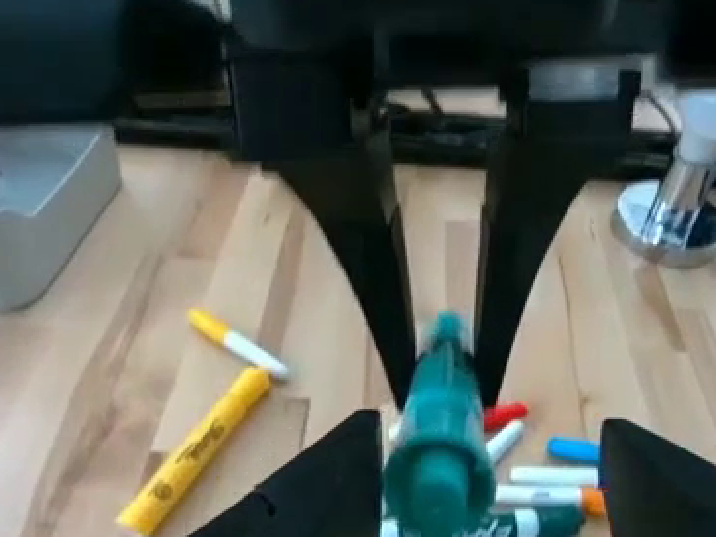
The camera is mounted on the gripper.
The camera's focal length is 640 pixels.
Would shifting the teal marker at <530, 524> to the left, in the camera's view, reduce its clearance from the yellow marker at <142, 516>? -> Yes
If the yellow marker at <142, 516> and the teal marker at <530, 524> swapped places, would the yellow marker at <142, 516> end up farther left in the picture? -> No
